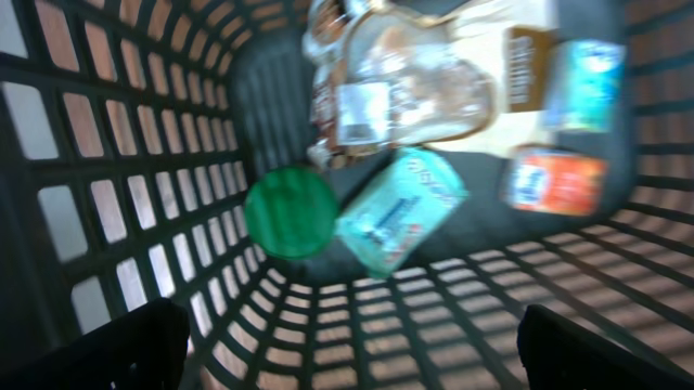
To wedge a folded napkin into the gap between the teal pouch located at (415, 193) and the orange packet located at (555, 187), which side of the orange packet located at (555, 187) should it go against, from the camera's view: left or right?
A) left
B) right
-> A)
If the teal pouch were moved halfway toward the orange packet located at (555, 187), would it then be right of the orange packet located at (555, 187) in the camera's view?
A) no
B) yes
-> A)
